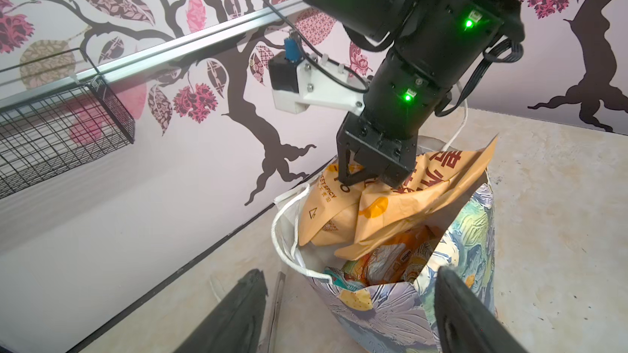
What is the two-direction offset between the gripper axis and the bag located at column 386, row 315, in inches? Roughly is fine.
Right: 1 inch and down: 4 inches.

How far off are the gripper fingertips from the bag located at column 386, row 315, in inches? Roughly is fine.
5 inches.

